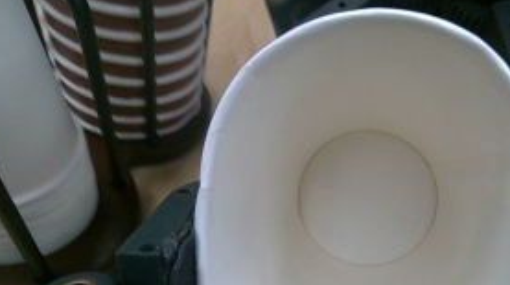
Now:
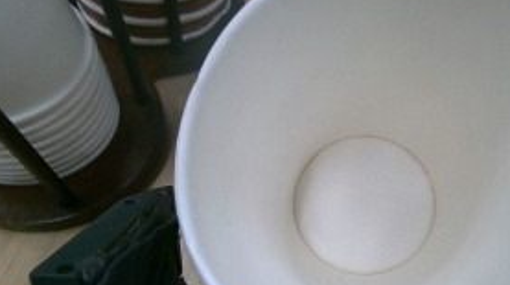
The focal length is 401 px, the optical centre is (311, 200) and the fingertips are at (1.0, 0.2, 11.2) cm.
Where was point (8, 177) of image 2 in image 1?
out of view
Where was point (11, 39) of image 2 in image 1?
[22, 137]
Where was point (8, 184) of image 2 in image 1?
out of view
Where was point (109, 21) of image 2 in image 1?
[100, 119]
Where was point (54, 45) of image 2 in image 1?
[54, 141]
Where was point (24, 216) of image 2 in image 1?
out of view
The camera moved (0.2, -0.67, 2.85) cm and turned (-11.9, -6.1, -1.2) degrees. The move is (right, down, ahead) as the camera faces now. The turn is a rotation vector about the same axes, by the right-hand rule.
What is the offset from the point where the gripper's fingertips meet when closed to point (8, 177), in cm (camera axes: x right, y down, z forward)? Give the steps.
In image 1: out of view, so can't triangulate
Depth by eye ≈ 17.1 cm
Right of the camera ≈ -13.1 cm
Down from the camera ≈ -1.0 cm
Offset = (right, down, depth) − fingertips = (-13.1, -1.0, 17.1) − (1.0, 0.2, 11.2) = (-14.1, -1.2, 5.9) cm
Between the fingers? no
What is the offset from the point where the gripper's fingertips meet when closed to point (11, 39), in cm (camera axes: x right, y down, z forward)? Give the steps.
In image 1: (22, 137)
Lens distortion: small
With the camera's turn undone = (22, 137) rotated by (11.9, 6.1, 1.2) degrees = (71, 49)
Parallax in x = 71 − 11 = 60 px
Pixels from centre = 71 − 311 = -240 px
Depth = (focal length × move right − pixels from centre × move ahead) / parallax = (401 × 0.2 − (-240) × 2.85) / 60 = (80.2 − (-684)) / 60 = 764.2 / 60 = 12.7 cm
Right of the camera = (x − centre x) × depth / focal length = (11 − 311) × 12.7 / 401 = -9.5 cm
Down from the camera = (y − centre y) × depth / focal length = (39 − 200) × 12.7 / 401 = -5.1 cm
Offset = (right, down, depth) − fingertips = (-9.5, -5.1, 12.7) − (1.0, 0.2, 11.2) = (-10.5, -5.3, 1.5) cm
Between the fingers? no
